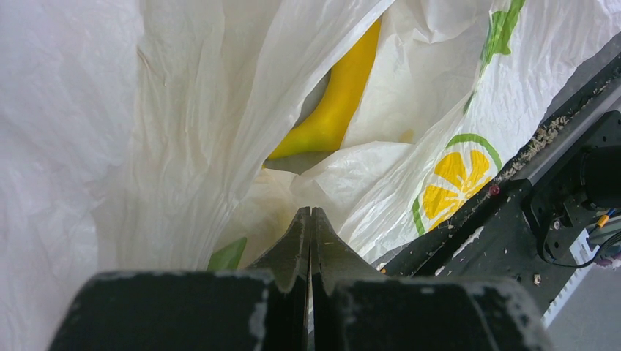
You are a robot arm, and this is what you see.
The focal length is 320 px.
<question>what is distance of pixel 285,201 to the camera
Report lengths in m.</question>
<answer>about 0.152 meters</answer>
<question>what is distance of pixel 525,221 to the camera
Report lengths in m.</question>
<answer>about 0.298 meters</answer>
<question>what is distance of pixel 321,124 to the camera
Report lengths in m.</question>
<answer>about 0.193 meters</answer>
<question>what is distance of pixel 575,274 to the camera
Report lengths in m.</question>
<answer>about 0.322 meters</answer>
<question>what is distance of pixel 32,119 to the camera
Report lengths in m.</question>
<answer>about 0.137 meters</answer>
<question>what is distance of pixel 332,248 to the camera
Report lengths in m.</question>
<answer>about 0.096 meters</answer>
